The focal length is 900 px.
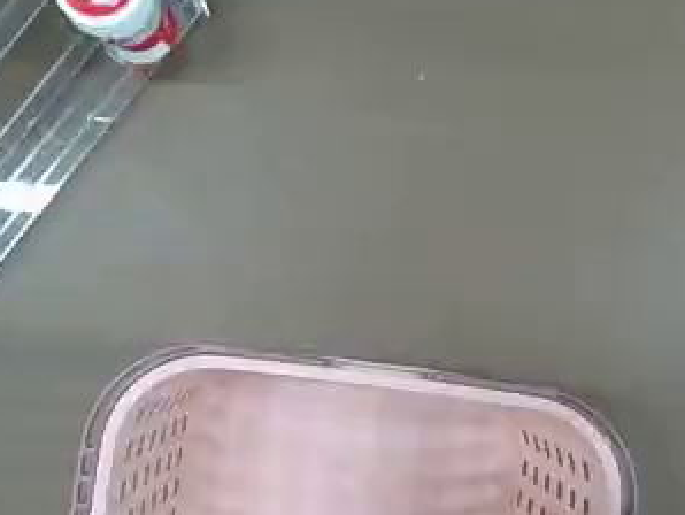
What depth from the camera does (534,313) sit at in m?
0.65

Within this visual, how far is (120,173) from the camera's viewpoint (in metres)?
0.65

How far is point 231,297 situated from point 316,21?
8.08 inches

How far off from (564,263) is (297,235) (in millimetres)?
195

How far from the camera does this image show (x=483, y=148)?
0.65 m

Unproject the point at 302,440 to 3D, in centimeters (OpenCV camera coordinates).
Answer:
(-2.8, 13.2, 63.6)

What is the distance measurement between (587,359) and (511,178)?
0.14m

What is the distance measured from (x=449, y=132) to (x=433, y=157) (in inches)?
0.85

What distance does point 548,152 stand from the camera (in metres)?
0.65

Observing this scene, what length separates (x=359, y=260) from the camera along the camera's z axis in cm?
64.9

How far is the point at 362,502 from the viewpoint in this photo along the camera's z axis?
24.99 inches

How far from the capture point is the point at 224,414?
25.06 inches

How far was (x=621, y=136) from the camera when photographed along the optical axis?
2.145 feet

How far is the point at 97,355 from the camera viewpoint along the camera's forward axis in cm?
64.5

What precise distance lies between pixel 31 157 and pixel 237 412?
0.23 metres

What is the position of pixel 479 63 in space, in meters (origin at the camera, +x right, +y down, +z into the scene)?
(0.099, -0.139, 0.655)

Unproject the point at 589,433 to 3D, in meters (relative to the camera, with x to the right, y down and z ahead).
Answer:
(0.135, 0.096, 0.472)

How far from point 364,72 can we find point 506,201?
0.14 m
